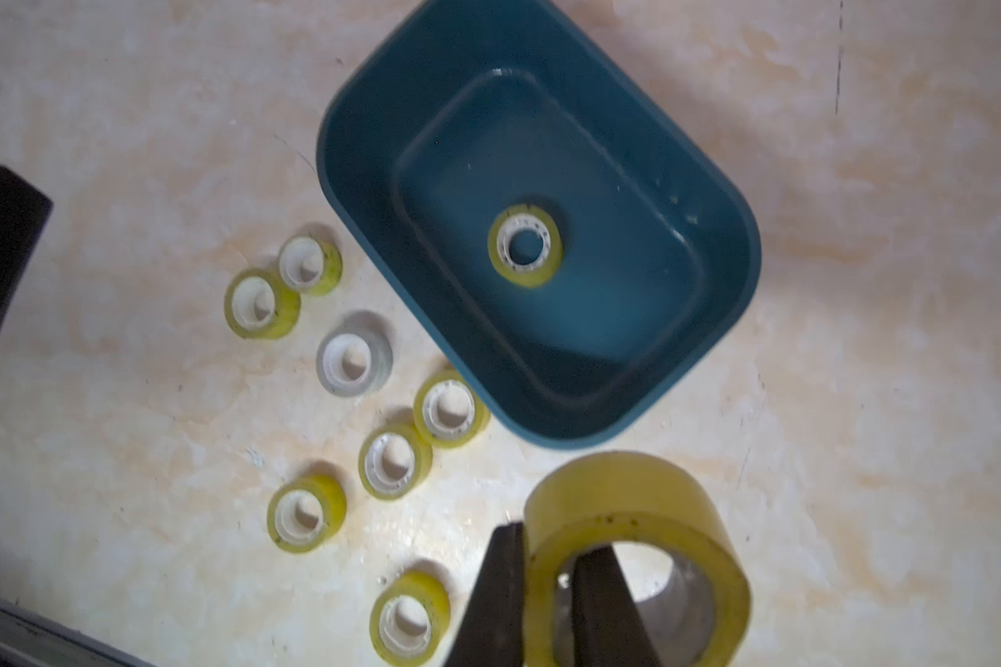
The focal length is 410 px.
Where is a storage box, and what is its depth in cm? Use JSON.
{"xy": [334, 171], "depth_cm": 25.3}
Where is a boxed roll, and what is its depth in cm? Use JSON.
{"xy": [526, 245], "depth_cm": 29.1}
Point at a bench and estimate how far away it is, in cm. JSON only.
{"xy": [908, 281], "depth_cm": 25.9}
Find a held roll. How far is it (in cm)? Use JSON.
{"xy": [641, 503], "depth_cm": 7.9}
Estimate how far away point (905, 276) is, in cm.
26.0
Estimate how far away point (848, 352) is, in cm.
26.0
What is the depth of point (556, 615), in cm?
8.4
